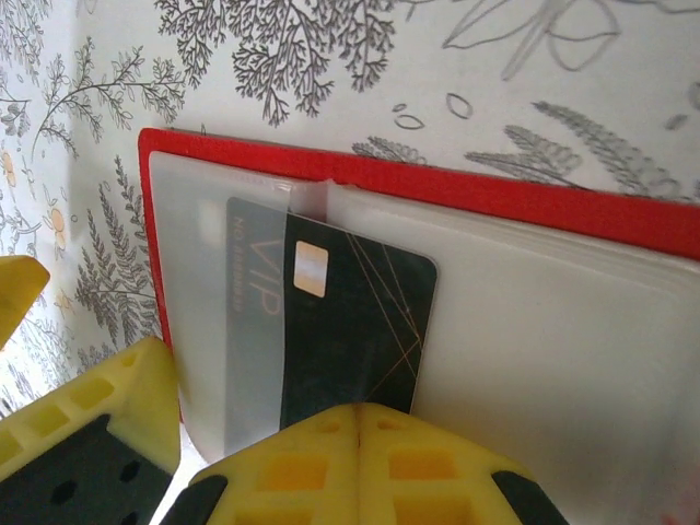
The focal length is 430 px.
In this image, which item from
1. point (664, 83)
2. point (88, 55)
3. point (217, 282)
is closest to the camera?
point (664, 83)

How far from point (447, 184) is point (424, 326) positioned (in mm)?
28

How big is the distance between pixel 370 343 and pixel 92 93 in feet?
0.46

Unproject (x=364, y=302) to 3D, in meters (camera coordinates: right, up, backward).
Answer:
(0.002, -0.008, -0.090)

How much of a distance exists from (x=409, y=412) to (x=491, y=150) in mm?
56

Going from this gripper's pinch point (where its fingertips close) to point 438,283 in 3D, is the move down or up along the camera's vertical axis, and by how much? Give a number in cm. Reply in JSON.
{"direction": "up", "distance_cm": 3.2}

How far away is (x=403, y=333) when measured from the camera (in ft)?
0.28

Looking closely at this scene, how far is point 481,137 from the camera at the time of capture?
0.07 metres

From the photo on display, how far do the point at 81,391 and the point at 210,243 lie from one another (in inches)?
2.22

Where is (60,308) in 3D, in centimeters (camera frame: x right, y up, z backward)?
(-15.2, -2.4, -22.0)

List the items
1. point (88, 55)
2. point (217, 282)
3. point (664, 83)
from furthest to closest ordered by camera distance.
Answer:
point (88, 55) > point (217, 282) > point (664, 83)

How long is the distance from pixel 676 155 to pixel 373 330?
0.195ft

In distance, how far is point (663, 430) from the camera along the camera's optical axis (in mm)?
64

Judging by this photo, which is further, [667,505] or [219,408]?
[219,408]

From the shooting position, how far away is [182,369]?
0.14m

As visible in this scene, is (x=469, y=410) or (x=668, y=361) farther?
(x=469, y=410)

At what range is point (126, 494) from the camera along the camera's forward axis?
11.9 cm

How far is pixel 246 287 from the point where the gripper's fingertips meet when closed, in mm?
45

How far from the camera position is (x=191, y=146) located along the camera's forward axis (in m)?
0.12

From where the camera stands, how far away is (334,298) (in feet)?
0.31

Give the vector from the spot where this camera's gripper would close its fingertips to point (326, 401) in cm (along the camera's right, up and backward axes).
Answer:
(-0.8, 0.2, -1.0)

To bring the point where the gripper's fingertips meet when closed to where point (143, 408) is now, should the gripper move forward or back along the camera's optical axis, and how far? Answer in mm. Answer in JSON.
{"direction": "forward", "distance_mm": 28}

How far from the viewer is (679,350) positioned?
0.198ft

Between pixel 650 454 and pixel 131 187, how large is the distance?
0.16 metres

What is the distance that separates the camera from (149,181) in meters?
0.13

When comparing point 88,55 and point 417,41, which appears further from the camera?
point 88,55

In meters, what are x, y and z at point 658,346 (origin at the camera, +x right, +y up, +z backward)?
(0.045, -0.012, -0.062)
